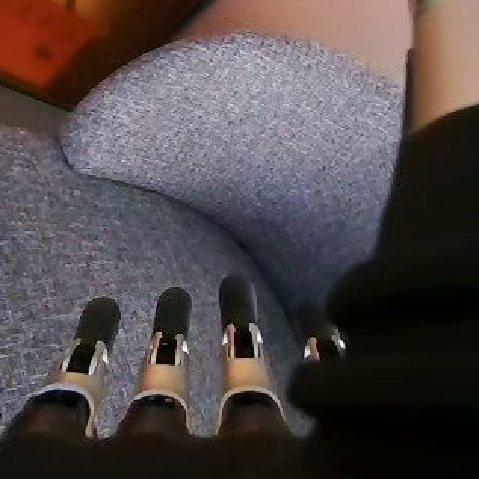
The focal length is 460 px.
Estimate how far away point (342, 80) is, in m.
0.692
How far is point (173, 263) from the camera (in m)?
0.604
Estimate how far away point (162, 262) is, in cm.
58.9
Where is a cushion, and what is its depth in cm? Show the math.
Pixel: (271, 135)
Opposite edges: (203, 211), (313, 45)
Span in the image = √((313 - 203)² + (211 - 45)²) = 199 px
Physical span ≈ 29.9 cm
Distance from the camera = focal length × physical span / span in the image = 460 × 29.9 / 199 = 69.1 cm
